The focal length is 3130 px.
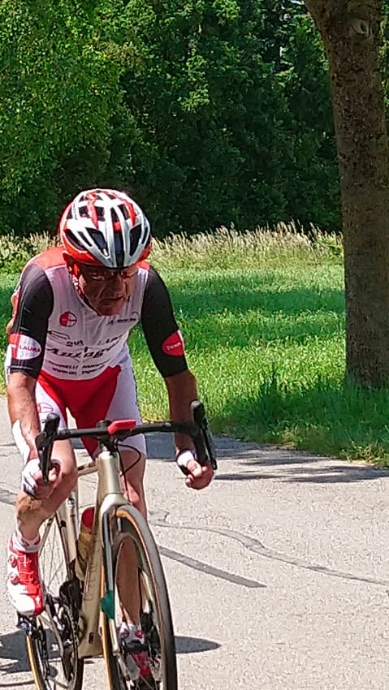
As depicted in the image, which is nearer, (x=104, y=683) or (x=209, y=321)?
(x=104, y=683)

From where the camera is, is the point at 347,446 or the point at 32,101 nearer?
the point at 347,446

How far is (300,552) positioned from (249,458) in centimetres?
728

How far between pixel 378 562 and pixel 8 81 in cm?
3400

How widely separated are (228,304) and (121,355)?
4721cm

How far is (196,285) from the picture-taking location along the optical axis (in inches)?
2906

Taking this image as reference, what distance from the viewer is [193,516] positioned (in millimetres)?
18864

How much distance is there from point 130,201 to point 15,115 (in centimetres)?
3906

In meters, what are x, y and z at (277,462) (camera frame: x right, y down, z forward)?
(0.61, 0.87, 23.17)

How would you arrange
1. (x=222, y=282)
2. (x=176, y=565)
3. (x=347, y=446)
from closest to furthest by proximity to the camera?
(x=176, y=565) → (x=347, y=446) → (x=222, y=282)

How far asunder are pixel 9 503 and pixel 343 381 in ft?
26.9

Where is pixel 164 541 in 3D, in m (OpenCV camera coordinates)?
(-0.17, 1.08, 17.22)

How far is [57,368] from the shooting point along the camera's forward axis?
11082 millimetres

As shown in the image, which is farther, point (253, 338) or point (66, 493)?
point (253, 338)

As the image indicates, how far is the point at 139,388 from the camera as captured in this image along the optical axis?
103ft

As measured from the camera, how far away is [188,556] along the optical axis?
1635cm

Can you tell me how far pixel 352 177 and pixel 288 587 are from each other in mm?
12107

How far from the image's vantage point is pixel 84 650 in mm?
10207

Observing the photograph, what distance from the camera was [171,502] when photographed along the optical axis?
787 inches

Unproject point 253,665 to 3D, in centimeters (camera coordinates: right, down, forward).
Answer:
(23, 123, 1208)

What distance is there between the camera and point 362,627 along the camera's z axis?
13088mm

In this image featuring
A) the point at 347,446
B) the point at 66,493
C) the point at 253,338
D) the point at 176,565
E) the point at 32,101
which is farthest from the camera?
the point at 32,101

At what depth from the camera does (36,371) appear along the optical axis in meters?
10.4
